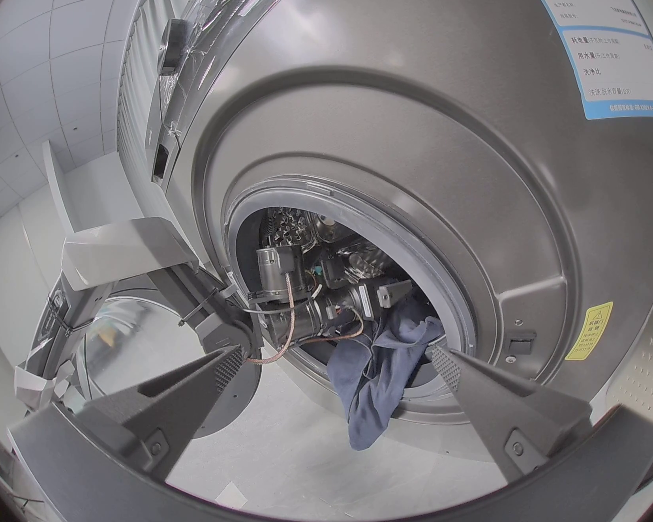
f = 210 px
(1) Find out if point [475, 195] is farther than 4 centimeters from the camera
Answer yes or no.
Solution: yes
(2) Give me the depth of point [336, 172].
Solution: approx. 12.2 centimeters
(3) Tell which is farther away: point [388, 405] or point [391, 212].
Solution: point [388, 405]
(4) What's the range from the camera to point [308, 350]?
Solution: approx. 35.4 centimeters
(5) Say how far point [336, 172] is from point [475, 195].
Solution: approx. 8.1 centimeters
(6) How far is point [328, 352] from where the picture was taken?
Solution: approx. 35.8 centimeters
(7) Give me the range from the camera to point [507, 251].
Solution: approx. 8.6 centimeters
